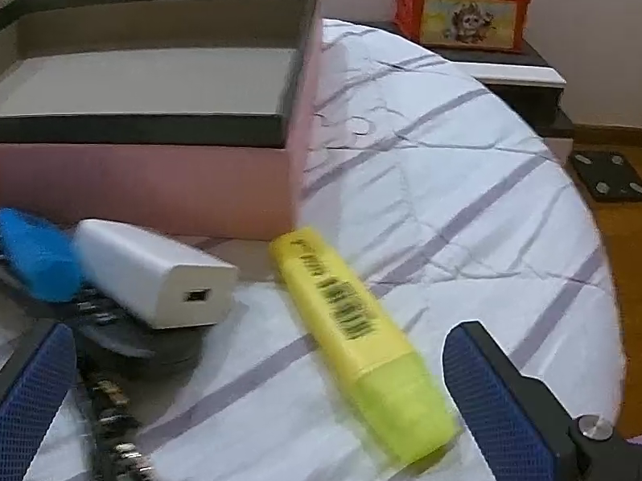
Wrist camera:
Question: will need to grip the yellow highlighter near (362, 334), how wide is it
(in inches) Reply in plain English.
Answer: Somewhere near 1.1 in.

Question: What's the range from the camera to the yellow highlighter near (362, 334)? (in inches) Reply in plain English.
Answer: 6.0 in from the camera.

